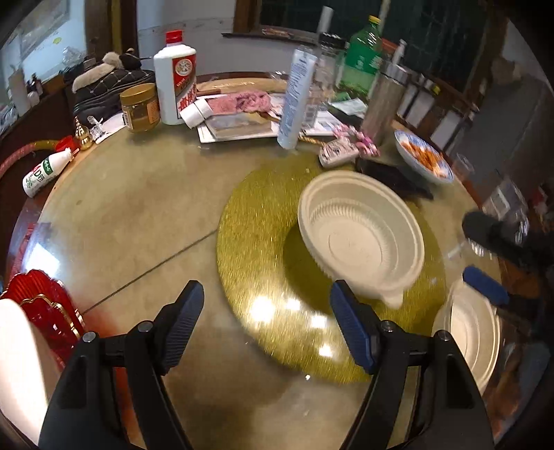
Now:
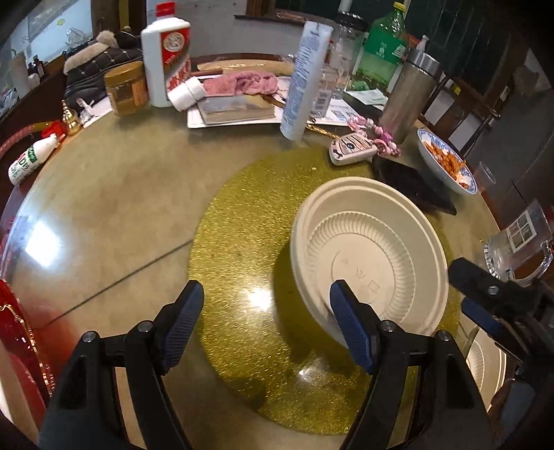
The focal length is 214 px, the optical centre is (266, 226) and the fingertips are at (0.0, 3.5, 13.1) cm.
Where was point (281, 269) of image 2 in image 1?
[289, 246]
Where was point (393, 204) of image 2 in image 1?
[376, 193]
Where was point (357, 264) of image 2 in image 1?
[348, 239]
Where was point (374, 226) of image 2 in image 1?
[359, 210]
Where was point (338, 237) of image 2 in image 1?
[331, 219]
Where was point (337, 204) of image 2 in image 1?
[328, 193]
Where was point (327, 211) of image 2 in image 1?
[321, 199]
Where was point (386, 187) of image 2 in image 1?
[370, 180]
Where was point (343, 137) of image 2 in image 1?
[330, 143]
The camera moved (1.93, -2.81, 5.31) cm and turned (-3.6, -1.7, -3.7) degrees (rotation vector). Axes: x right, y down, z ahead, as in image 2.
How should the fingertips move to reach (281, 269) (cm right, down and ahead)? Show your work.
In image 1: (289, 246)
Lens distortion: small
Without the rotation = (289, 246) rotated by (3.6, 1.7, 3.7) degrees = (294, 234)
Shift in y = 234 - 269 = -35 px
Pixels from centre = 234 - 226 = 8 px
Depth = (focal length * move down - pixels from centre * move ahead) / shift = (214 * (-2.81) - 8 * 5.31) / (-35) = (-601.34 - 42.48) / (-35) = -643.82 / (-35) = 18.4 cm
Right of the camera = (x - centre x) * depth / focal length = (281 - 266) * 18.4 / 214 = 1.3 cm
Down from the camera = (y - centre y) * depth / focal length = (269 - 226) * 18.4 / 214 = 3.7 cm
From the fingertips = (right, down, depth) - fingertips = (1.3, 3.7, 18.4) - (0.0, 3.5, 13.1) = (1.3, 0.2, 5.3) cm
Between the fingers? no
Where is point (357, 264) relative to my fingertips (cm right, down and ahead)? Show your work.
In image 1: (348, 239)
Lens distortion: too large to triangulate
Depth ≈ 18.3 cm
Right of the camera ≈ 8.4 cm
Down from the camera ≈ 3.5 cm
From the fingertips = (right, down, depth) - fingertips = (8.4, 3.5, 18.3) - (0.0, 3.5, 13.1) = (8.4, 0.0, 5.2) cm
Between the fingers? no
